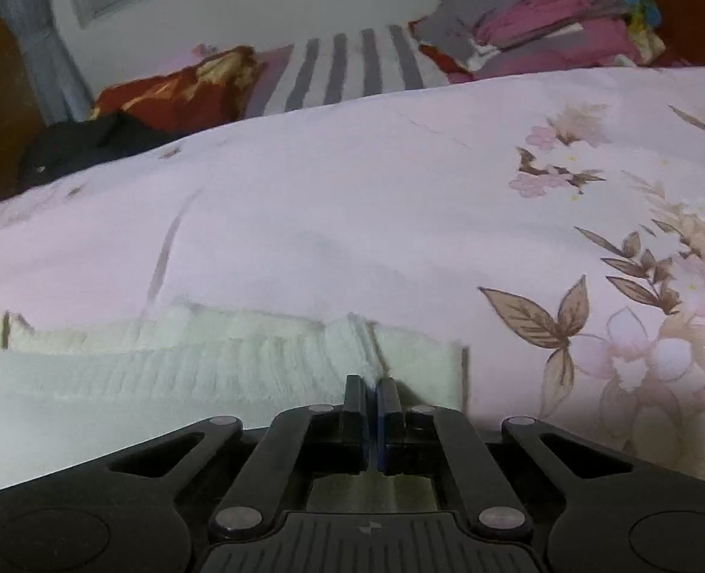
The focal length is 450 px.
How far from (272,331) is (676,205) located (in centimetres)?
21.8

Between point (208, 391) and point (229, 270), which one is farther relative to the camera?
point (229, 270)

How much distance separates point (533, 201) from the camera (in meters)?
0.220

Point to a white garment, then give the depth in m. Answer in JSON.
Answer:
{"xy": [227, 357], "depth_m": 0.164}

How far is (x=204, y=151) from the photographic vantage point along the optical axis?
1.099 feet

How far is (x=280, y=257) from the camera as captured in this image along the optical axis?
0.226 m

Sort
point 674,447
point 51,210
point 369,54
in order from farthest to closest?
point 369,54
point 51,210
point 674,447

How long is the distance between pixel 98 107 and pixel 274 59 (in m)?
0.632

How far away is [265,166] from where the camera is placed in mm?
295

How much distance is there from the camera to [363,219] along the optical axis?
235 millimetres

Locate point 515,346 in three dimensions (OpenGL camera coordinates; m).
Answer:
(0.064, -0.024, -0.168)

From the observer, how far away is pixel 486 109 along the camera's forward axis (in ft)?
0.948

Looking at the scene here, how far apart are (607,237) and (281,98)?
1.104 metres

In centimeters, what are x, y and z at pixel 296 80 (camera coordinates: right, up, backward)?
(-17.0, 60.5, -121.2)

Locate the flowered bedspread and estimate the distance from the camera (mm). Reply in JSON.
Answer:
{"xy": [370, 225], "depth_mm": 231}

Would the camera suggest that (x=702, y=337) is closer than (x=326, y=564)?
No

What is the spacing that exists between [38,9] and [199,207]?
1889 millimetres

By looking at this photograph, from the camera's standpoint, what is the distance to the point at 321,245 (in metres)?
0.227

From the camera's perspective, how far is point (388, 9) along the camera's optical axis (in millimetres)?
1477
